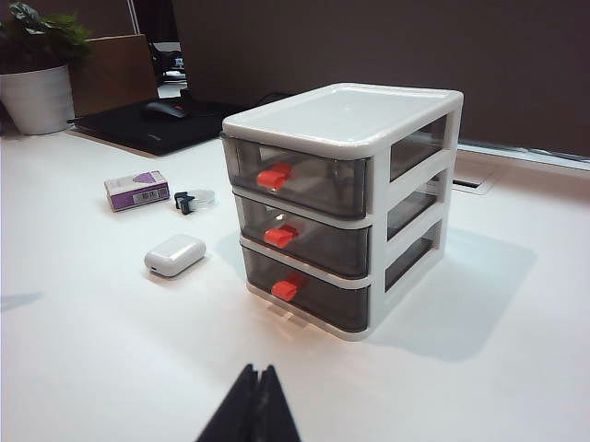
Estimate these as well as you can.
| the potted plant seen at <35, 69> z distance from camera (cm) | 93.5 |
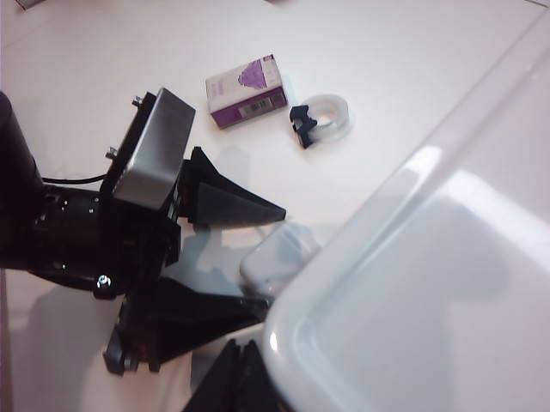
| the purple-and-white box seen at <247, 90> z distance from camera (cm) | 37.2 |
